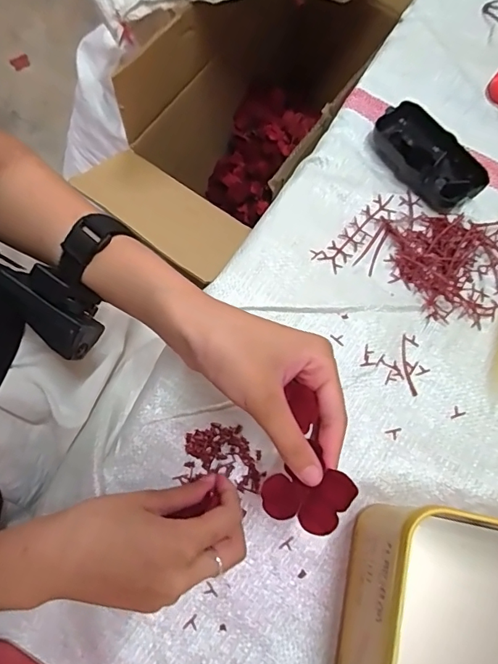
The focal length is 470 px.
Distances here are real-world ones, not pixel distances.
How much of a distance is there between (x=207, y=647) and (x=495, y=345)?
12.74 inches

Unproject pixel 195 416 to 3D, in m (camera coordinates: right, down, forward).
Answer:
(-0.043, 0.068, 0.370)

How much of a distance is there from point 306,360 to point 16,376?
220 millimetres

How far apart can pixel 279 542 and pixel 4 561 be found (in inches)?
7.34

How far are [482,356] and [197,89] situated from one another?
78.1cm

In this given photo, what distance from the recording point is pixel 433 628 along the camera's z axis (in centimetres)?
32.3

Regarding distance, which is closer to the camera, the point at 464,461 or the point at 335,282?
the point at 464,461

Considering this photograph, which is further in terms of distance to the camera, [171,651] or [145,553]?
[171,651]

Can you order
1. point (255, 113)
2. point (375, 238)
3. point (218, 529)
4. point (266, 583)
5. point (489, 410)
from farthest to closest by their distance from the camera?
1. point (255, 113)
2. point (375, 238)
3. point (489, 410)
4. point (266, 583)
5. point (218, 529)

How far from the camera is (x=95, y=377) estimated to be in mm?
367

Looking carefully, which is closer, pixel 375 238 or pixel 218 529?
pixel 218 529

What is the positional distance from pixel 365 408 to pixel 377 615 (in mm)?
157

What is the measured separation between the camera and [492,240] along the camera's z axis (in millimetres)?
421

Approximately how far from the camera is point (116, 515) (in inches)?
11.13

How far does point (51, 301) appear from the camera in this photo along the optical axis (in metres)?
0.291

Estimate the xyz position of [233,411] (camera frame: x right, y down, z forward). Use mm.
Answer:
(-13, 65, 374)

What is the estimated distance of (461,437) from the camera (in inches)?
14.65

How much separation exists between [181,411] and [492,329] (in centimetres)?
26.8

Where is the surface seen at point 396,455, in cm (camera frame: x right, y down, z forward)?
(11.4, 9.6, 36.6)

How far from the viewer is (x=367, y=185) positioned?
0.445 m

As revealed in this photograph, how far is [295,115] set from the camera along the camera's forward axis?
0.933 m

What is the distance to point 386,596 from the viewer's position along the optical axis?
253 mm

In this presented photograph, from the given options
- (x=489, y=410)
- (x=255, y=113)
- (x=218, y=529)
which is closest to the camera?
(x=218, y=529)
